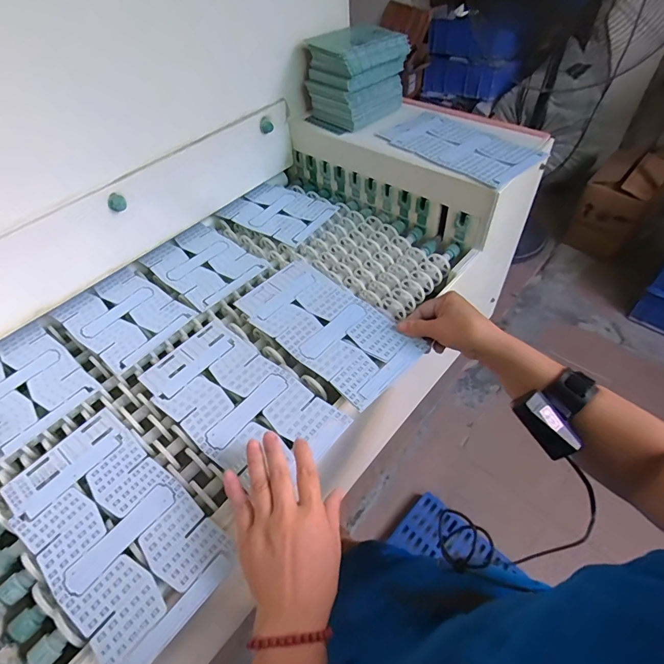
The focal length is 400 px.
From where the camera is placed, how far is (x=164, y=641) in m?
0.33

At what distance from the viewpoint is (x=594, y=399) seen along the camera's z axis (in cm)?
42.3

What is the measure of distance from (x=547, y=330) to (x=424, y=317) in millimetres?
1441

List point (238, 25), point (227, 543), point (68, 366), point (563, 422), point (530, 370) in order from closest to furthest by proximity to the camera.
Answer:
1. point (227, 543)
2. point (563, 422)
3. point (530, 370)
4. point (68, 366)
5. point (238, 25)

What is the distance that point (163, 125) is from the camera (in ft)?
2.90

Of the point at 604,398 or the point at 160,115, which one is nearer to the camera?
the point at 604,398

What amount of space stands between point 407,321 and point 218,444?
272 millimetres

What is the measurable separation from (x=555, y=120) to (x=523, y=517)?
6.362ft

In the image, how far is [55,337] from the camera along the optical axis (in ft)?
1.84

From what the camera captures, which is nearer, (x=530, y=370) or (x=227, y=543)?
(x=227, y=543)

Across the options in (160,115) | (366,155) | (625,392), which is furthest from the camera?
(625,392)

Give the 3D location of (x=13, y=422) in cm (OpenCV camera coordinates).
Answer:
(-37.1, 10.5, 46.9)

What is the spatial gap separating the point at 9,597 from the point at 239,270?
45.2 centimetres

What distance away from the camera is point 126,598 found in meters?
0.35

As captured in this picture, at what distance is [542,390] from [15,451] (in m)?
0.59

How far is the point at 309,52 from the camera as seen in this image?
0.69m

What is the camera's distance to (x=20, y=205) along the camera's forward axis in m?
0.80

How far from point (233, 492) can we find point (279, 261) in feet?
1.27

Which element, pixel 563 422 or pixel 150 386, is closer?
pixel 563 422

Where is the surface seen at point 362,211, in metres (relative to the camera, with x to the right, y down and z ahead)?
(0.057, -0.221, 0.737)

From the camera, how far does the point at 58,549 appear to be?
1.238 feet

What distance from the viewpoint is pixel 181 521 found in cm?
38.8

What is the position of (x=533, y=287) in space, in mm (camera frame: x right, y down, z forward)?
(937, -208, 1874)
